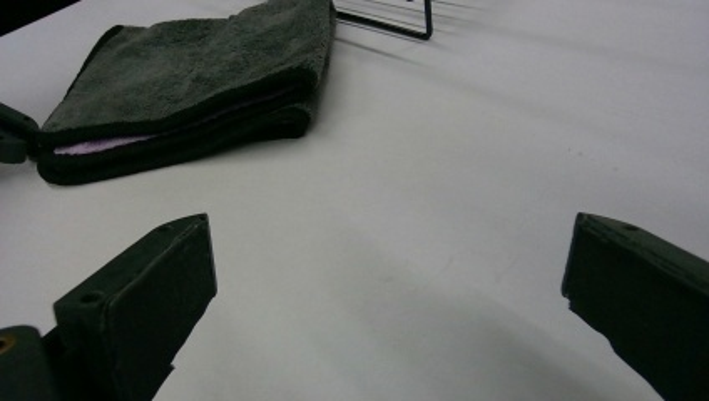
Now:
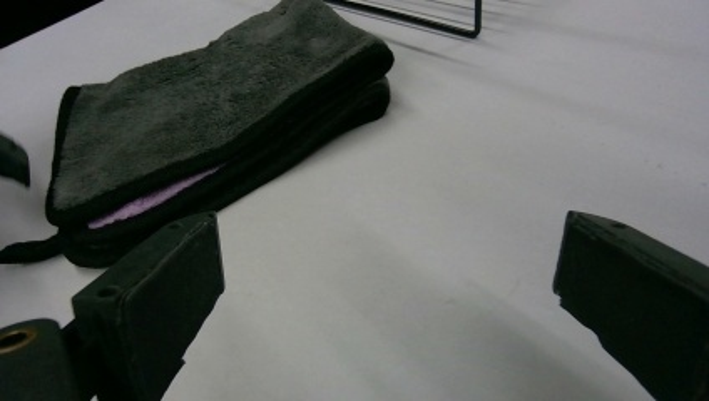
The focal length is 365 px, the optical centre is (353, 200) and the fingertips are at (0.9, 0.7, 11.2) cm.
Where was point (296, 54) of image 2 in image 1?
[268, 51]
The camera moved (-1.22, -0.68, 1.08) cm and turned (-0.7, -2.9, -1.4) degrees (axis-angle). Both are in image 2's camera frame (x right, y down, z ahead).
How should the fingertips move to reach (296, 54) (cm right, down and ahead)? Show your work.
Same point in image 1: (268, 51)
Lens distortion: small, but the shift is too small to rely on once the turn is undone
Depth by eye ≈ 22.2 cm
Right of the camera = (x − centre x) × depth / focal length = (296 − 353) × 22.2 / 365 = -3.5 cm
Down from the camera = (y − centre y) × depth / focal length = (54 − 200) × 22.2 / 365 = -8.9 cm
Offset = (right, down, depth) − fingertips = (-3.5, -8.9, 22.2) − (0.9, 0.7, 11.2) = (-4.4, -9.6, 11.0) cm
Would closing now pinch that exact spot? no
